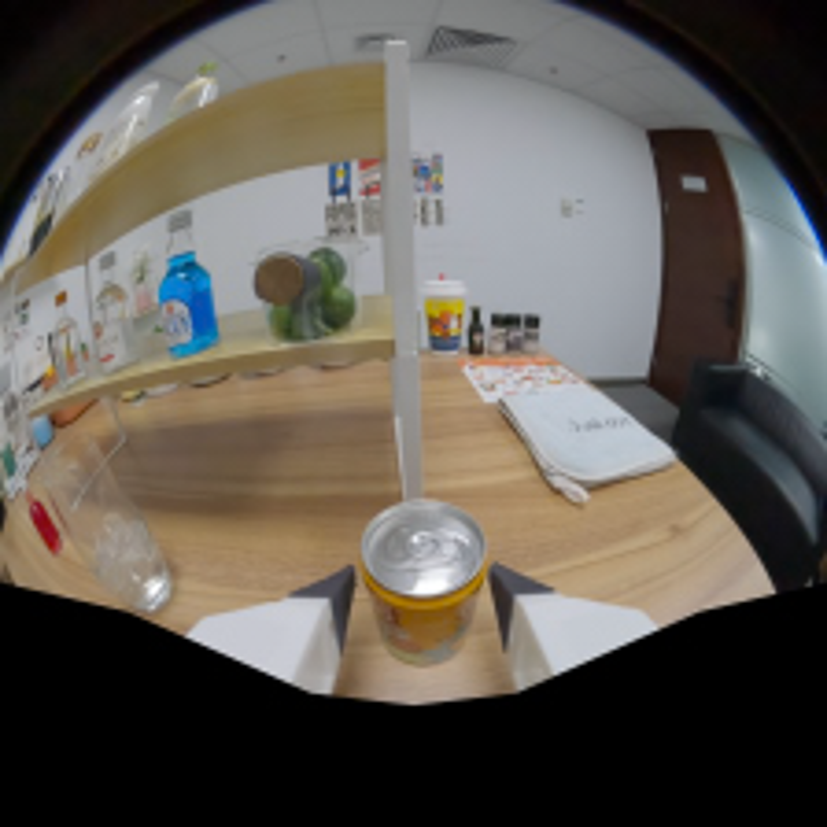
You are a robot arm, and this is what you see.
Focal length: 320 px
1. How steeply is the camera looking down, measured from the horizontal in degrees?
28°
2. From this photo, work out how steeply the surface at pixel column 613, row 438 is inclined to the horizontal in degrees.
2°
